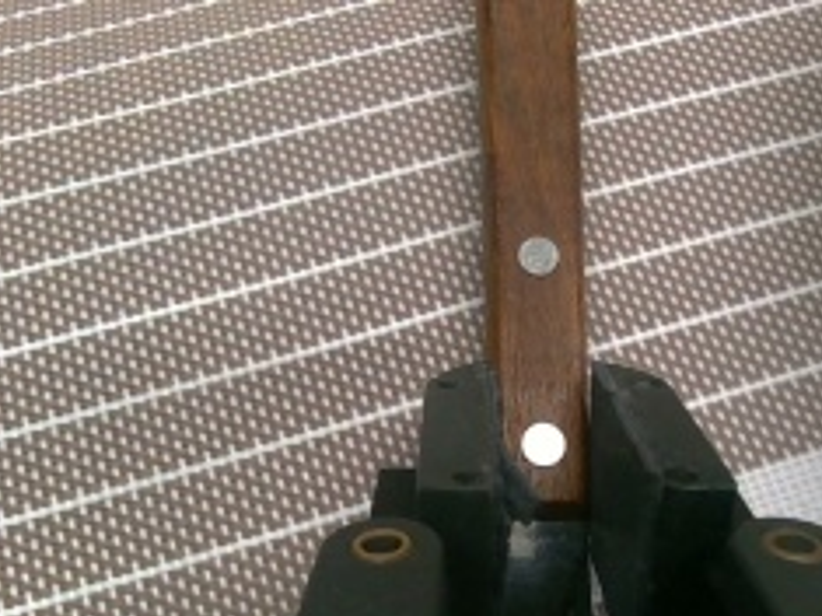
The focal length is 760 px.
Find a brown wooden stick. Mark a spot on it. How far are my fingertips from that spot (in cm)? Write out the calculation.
Where the fingertips would meet: at (534, 463), depth ≈ 11.2 cm
Brown wooden stick: at (529, 33), depth ≈ 10.7 cm
Ahead = object depth − fingertip depth = 10.7 − 11.2 = -0.5 cm
Right of the fingertips ≈ -0.1 cm
Down from the fingertips ≈ -6.1 cm
Straight-line distance = √(ahead² + right² + down²) = √((-0.5)² + (-0.1)² + (-6.1)²) = 6.1 cm
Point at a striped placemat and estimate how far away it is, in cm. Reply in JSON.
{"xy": [204, 190], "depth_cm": 12.4}
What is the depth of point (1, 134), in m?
0.127
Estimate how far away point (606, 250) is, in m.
0.122
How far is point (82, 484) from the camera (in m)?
0.111
